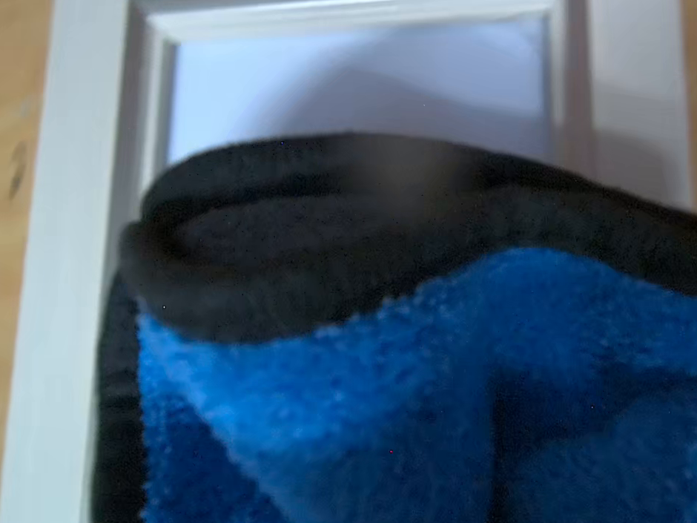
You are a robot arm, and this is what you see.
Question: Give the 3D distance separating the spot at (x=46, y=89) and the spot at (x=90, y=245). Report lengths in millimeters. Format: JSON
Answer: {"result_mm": 44}

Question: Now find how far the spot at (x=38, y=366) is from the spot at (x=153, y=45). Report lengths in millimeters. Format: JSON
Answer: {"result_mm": 84}

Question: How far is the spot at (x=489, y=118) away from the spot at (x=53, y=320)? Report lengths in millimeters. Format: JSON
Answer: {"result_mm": 119}

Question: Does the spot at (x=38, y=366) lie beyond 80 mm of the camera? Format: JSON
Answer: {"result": true}

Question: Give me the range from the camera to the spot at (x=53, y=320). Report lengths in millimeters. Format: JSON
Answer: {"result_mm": 134}

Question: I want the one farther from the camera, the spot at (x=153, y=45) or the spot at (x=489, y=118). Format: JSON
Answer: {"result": "spot at (x=153, y=45)"}

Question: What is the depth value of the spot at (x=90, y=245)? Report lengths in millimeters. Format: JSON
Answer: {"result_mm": 134}

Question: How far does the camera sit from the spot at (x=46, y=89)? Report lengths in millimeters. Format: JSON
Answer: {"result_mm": 146}

